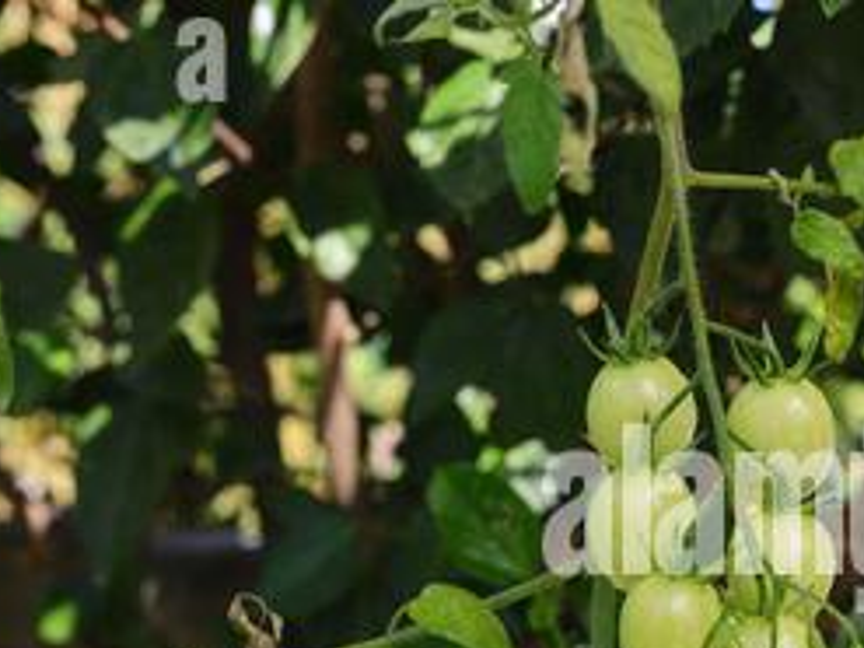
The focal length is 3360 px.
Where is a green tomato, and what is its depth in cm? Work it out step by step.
Position in the image: (638, 523)
Edges: (599, 572), (676, 474)
Span in the image = √((676 − 599)² + (572 − 474)²) = 125 px
Physical span ≈ 3.2 cm
Depth = focal length × physical span / span in the image = 3360 × 3.2 / 125 = 86.0 cm
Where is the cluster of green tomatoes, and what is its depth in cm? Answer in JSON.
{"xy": [757, 555], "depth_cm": 85.8}
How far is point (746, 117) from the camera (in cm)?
131.0
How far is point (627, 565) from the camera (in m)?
0.87
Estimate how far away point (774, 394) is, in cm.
87.3
